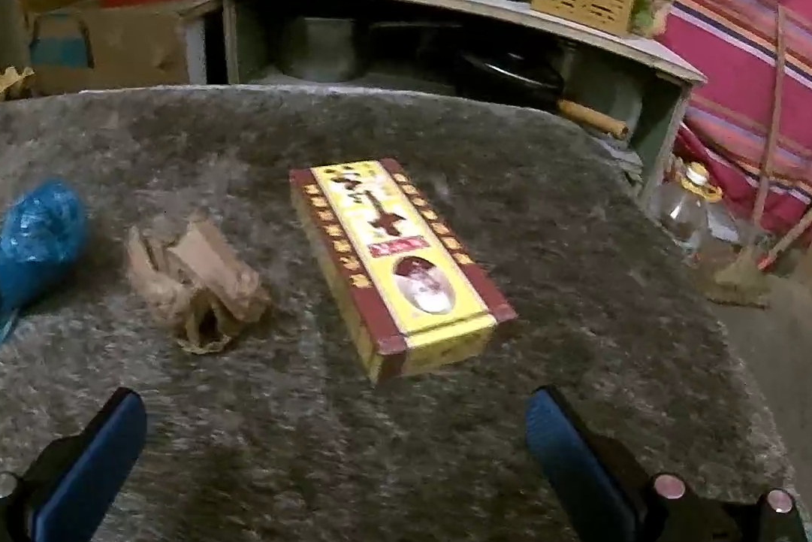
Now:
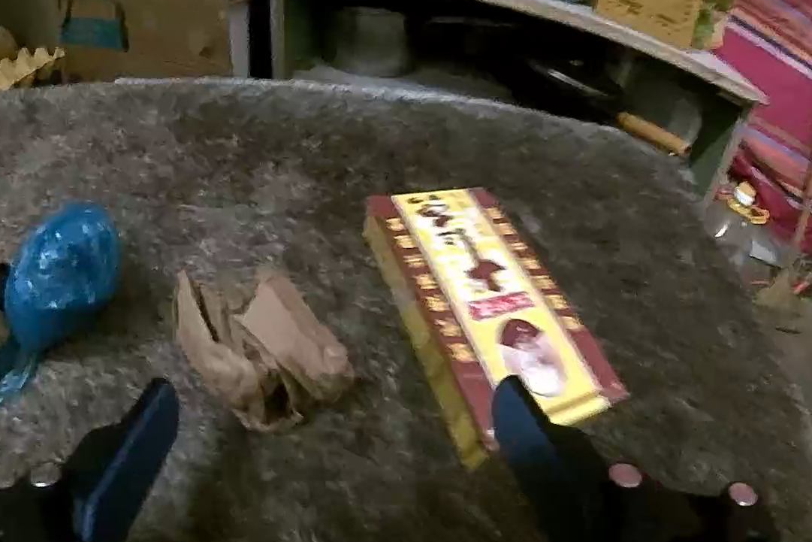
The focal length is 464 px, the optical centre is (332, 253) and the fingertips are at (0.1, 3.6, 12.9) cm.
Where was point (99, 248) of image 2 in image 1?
[69, 213]
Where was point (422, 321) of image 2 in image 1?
[331, 262]
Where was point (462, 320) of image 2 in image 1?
[363, 257]
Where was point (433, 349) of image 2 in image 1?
[339, 283]
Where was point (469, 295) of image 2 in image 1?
[370, 239]
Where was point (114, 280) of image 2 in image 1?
[81, 245]
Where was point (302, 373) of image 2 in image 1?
[224, 293]
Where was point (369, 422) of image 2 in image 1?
[287, 345]
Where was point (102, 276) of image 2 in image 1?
[71, 238]
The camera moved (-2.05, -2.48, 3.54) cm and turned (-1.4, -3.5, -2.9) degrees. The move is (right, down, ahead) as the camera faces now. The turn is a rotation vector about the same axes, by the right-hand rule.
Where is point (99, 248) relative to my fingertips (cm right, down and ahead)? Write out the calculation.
In image 1: (69, 213)
Lens distortion: too large to triangulate
Depth by eye ≈ 14.2 cm
Right of the camera ≈ -7.8 cm
Down from the camera ≈ -0.2 cm
Offset = (right, down, depth) − fingertips = (-7.8, -0.2, 14.2) − (0.1, 3.6, 12.9) = (-7.9, -3.8, 1.3) cm
Between the fingers? no
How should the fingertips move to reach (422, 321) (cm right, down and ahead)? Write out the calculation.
In image 1: (331, 262)
Lens distortion: small
With the camera's turn undone = (331, 262) rotated by (1.4, 3.5, 2.9) degrees = (359, 251)
Disparity in y = 251 − 321 = -70 px
Pixels from centre = 251 − 253 = -2 px
Depth = (focal length × move down − pixels from centre × move ahead) ÷ disparity = (464 × (-2.48) − (-2) × 3.54) ÷ (-70) = (-1150.72 − (-7.08)) ÷ (-70) = -1143.64 ÷ (-70) = 16.3 cm
Right of the camera = (x − centre x) × depth ÷ focal length = (422 − 332) × 16.3 ÷ 464 = 3.2 cm
Down from the camera = (y − centre y) × depth ÷ focal length = (321 − 253) × 16.3 ÷ 464 = 2.4 cm
Offset = (right, down, depth) − fingertips = (3.2, 2.4, 16.3) − (0.1, 3.6, 12.9) = (3.1, -1.2, 3.4) cm
Between the fingers? no
